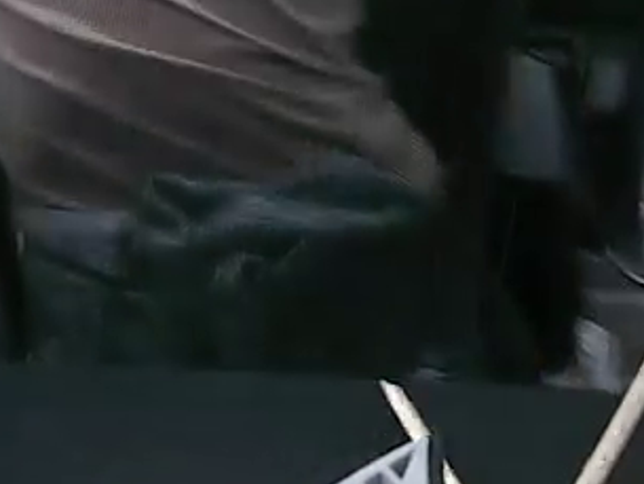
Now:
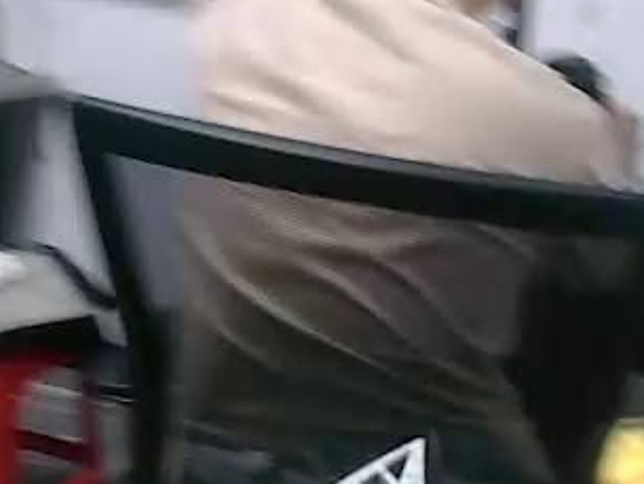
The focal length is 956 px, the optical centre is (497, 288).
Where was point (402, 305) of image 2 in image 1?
[233, 31]
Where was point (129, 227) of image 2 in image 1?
out of view
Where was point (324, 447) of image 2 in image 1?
[182, 193]
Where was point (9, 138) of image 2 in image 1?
out of view
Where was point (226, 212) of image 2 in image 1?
out of view
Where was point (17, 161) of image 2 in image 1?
out of view
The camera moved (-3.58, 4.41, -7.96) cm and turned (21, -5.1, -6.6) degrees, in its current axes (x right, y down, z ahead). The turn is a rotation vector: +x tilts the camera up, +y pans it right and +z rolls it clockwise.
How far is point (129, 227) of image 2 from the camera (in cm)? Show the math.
Same point in image 1: out of view, so can't triangulate
Estimated depth: about 75.6 cm
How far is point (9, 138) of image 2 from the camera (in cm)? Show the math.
Same point in image 1: out of view, so can't triangulate
Estimated depth: about 213.5 cm
